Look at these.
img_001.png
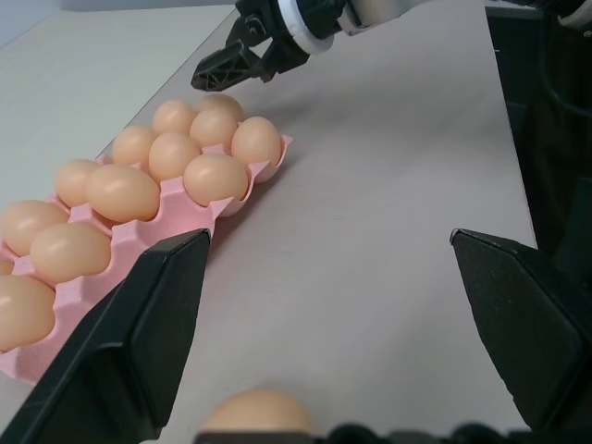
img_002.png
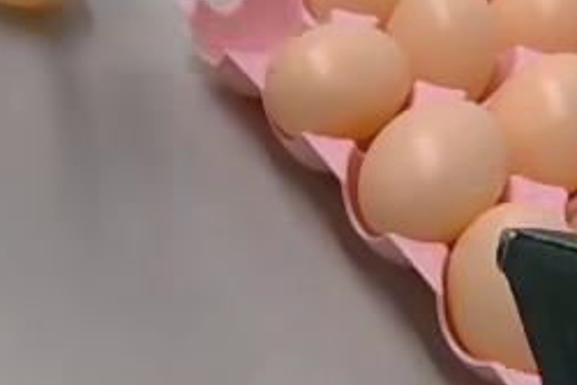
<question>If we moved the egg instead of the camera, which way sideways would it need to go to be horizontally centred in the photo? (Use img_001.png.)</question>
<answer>right</answer>
